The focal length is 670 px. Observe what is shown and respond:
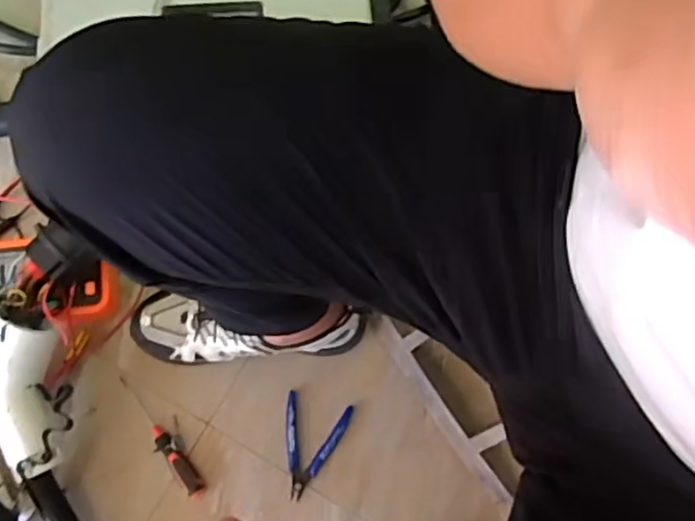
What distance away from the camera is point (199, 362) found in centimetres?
79.6

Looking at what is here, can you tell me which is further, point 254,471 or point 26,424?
point 254,471

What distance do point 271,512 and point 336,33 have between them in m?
0.57

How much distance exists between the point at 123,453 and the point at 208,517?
5.10 inches

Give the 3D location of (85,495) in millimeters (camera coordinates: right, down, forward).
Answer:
(-311, 279, 771)

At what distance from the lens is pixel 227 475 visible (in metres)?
0.79

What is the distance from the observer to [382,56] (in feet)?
1.39

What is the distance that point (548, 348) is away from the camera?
0.42 metres

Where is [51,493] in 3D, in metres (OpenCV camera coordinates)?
(-0.323, 0.254, 0.707)

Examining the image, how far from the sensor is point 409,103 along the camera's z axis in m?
0.42

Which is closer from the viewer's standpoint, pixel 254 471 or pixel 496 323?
pixel 496 323

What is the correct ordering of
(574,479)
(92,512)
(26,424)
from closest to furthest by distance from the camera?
(574,479), (26,424), (92,512)

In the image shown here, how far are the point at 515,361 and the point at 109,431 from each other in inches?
22.14

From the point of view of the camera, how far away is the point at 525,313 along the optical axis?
16.53 inches

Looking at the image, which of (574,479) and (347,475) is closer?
(574,479)

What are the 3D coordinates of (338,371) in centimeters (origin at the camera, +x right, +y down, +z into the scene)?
(-1.3, 13.7, 82.4)

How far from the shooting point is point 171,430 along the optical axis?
2.630ft

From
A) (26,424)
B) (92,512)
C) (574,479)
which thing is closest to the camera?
(574,479)

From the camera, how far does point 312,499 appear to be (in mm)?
791

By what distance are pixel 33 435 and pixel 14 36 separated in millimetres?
583

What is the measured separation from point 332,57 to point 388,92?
4.1 centimetres

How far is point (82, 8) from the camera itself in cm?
79.1

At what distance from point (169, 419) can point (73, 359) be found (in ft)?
0.46
